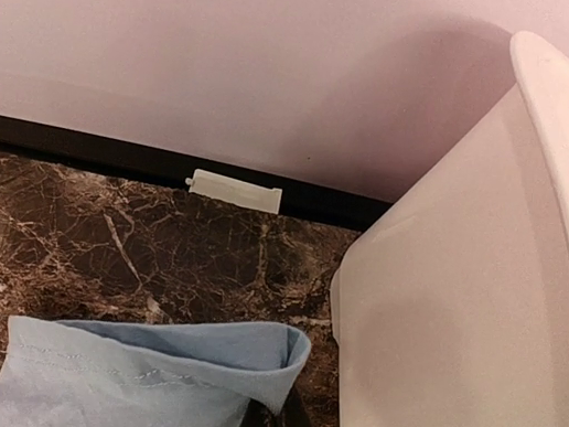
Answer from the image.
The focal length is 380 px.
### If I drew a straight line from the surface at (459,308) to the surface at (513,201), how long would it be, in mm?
Roughly 40 mm.

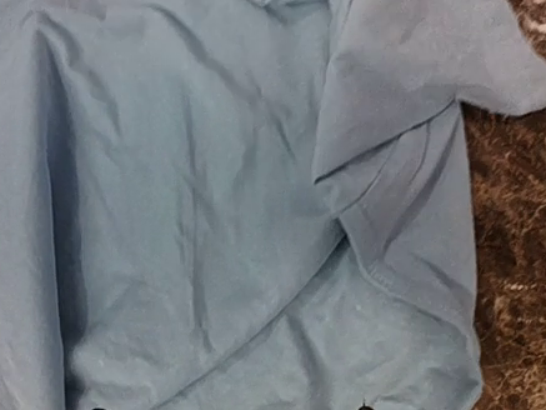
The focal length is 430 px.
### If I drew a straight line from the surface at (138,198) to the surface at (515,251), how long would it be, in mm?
Roughly 203 mm.

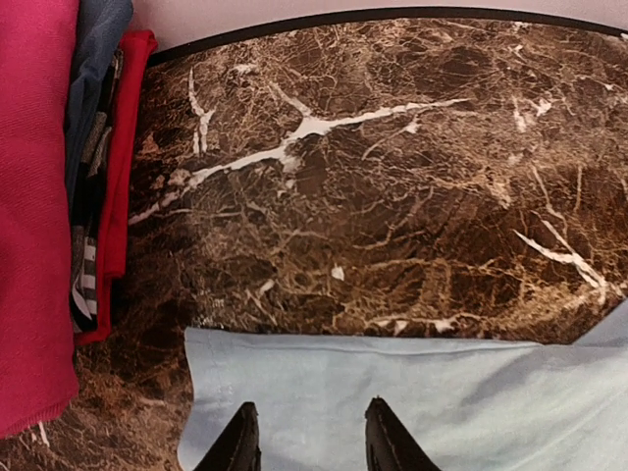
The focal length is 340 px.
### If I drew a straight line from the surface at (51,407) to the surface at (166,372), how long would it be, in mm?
Roughly 78 mm.

